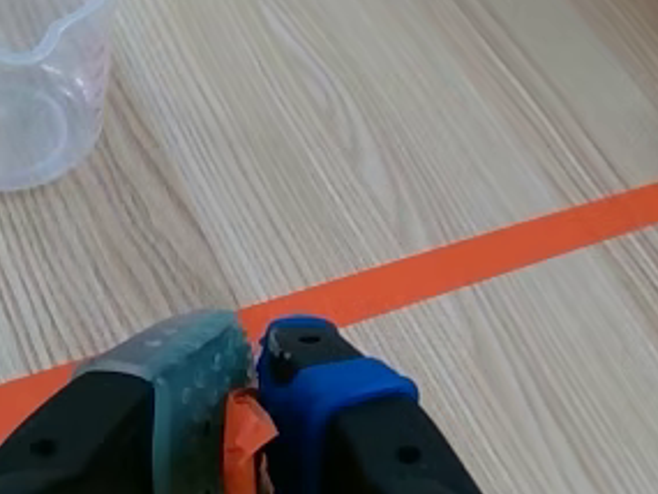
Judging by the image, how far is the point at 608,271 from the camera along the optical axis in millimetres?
384

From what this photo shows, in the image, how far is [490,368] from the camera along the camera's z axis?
34.3 cm

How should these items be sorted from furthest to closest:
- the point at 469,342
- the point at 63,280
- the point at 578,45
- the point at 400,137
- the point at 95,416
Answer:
the point at 578,45
the point at 400,137
the point at 469,342
the point at 63,280
the point at 95,416

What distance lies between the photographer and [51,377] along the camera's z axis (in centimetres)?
30.2

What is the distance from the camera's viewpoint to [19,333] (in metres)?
0.309

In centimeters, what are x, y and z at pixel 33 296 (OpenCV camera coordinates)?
(-10.4, 1.8, 31.9)

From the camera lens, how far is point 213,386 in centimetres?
11.8

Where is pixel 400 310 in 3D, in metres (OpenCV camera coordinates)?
(0.028, 0.025, 0.349)

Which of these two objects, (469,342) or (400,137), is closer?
(469,342)

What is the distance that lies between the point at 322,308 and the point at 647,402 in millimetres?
134

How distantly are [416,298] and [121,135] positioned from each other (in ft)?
0.444

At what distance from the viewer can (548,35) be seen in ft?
1.533

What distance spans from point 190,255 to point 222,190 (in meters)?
0.035

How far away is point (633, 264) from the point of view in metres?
0.390

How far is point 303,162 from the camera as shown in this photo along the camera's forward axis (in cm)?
38.2

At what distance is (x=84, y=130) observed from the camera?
1.066ft

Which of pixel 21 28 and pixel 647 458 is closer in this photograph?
pixel 647 458

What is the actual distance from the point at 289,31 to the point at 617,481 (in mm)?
245

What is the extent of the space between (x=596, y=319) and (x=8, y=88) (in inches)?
9.37

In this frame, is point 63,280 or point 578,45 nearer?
point 63,280

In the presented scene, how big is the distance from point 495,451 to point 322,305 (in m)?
0.084

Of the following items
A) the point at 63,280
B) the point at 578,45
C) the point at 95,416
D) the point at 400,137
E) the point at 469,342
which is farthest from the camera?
the point at 578,45

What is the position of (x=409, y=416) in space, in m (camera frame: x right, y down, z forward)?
(0.009, 0.019, 0.098)
